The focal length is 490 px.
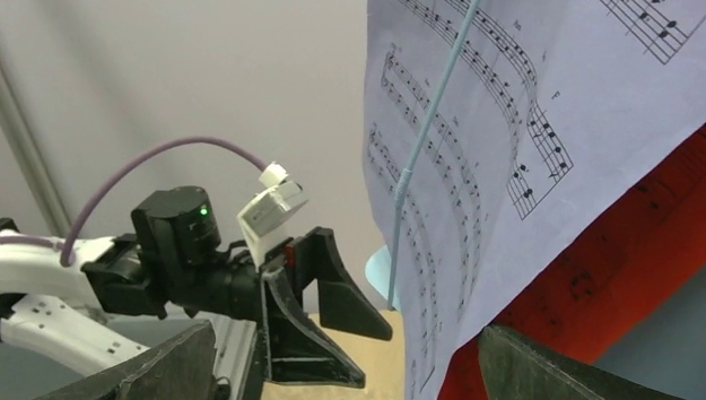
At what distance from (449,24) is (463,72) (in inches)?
0.96

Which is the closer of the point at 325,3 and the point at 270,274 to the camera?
the point at 270,274

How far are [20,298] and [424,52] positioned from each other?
601mm

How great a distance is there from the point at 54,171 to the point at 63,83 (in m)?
0.154

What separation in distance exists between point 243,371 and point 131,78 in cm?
47.4

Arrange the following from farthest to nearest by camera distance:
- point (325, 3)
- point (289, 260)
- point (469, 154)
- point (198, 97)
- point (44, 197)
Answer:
1. point (44, 197)
2. point (198, 97)
3. point (325, 3)
4. point (289, 260)
5. point (469, 154)

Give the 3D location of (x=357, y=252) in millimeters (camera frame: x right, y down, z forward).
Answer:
(7, 89, 828)

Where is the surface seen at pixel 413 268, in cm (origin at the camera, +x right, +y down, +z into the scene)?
(3.1, 3.5, 25.1)

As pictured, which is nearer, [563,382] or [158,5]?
[563,382]

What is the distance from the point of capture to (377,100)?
284 millimetres

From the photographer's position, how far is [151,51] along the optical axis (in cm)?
65.9

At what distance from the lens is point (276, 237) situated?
43.1 cm

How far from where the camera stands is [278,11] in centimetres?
63.1

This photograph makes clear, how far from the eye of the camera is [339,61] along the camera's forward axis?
66.6 centimetres

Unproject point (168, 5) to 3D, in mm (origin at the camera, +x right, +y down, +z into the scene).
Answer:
(-236, -249, 628)

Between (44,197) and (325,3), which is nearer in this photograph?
(325,3)

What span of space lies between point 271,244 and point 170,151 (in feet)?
1.303

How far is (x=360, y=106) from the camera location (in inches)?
27.53

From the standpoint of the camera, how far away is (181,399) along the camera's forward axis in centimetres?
11.1

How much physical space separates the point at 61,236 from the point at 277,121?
1.383 feet

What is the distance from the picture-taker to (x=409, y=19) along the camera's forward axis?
240 millimetres

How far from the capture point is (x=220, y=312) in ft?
1.494

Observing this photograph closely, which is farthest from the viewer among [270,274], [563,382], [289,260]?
[289,260]
